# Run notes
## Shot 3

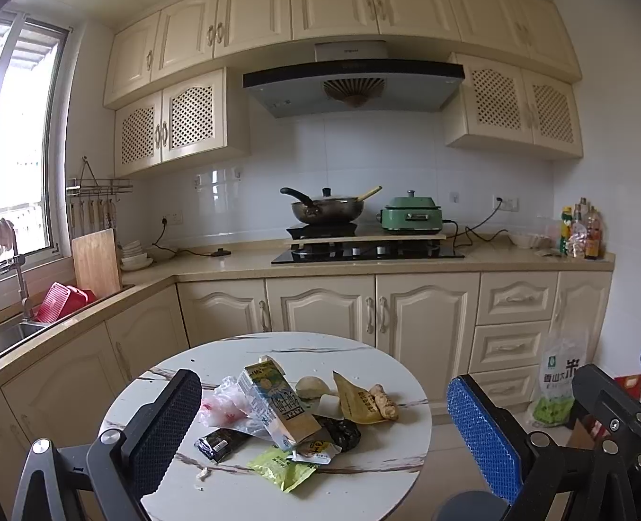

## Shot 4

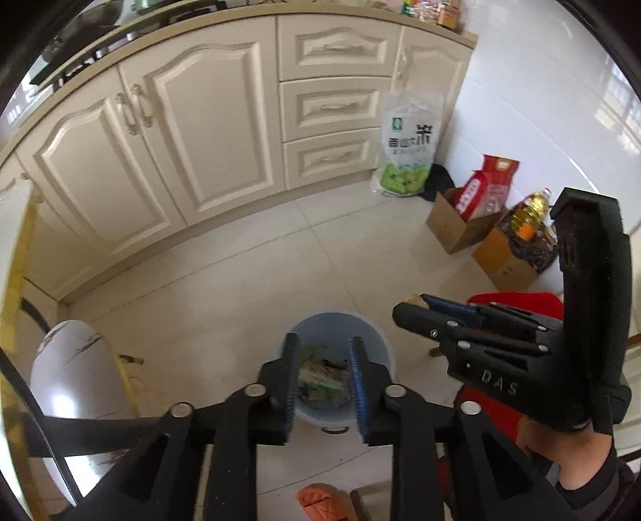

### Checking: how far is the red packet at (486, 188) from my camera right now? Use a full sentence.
As far as I can tell, the red packet at (486, 188) is 71.4 cm from the camera.

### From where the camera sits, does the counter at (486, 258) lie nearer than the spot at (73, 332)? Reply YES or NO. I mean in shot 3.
NO.

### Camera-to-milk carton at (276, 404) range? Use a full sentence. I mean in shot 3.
Looking through the camera, the milk carton at (276, 404) is about 31.9 cm away.

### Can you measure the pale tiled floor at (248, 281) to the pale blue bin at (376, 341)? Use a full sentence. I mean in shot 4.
The actual distance between the pale tiled floor at (248, 281) and the pale blue bin at (376, 341) is close to 49.7 cm.

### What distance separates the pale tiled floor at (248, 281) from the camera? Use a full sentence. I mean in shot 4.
The distance from the camera to the pale tiled floor at (248, 281) is 82.0 cm.

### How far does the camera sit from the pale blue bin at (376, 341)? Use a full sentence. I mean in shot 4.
From where the picture was taken, the pale blue bin at (376, 341) is about 50.6 cm away.

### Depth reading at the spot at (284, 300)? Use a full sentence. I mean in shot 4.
From where the picture was taken, the spot at (284, 300) is about 79.7 cm away.

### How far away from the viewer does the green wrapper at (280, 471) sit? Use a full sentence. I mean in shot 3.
The green wrapper at (280, 471) sits 26.8 cm from the camera.

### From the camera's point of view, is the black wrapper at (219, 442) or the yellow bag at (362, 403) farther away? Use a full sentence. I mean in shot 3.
Of the yellow bag at (362, 403) and the black wrapper at (219, 442), the one with the larger depth is the yellow bag.

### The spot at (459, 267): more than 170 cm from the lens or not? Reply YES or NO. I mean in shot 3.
NO.

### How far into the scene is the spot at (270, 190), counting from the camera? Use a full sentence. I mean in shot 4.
From where the picture was taken, the spot at (270, 190) is about 84.5 cm away.

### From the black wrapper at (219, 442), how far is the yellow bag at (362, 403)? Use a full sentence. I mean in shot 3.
Going straight from the black wrapper at (219, 442) to the yellow bag at (362, 403) covers 20.9 cm.

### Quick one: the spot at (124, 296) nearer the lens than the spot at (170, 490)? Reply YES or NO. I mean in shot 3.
NO.

